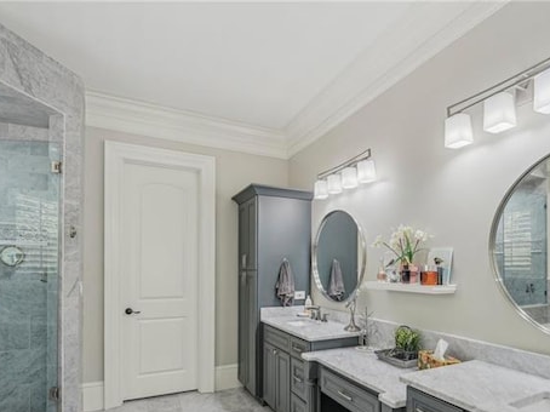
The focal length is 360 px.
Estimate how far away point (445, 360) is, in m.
1.976
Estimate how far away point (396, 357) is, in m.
2.168
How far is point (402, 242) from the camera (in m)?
2.314
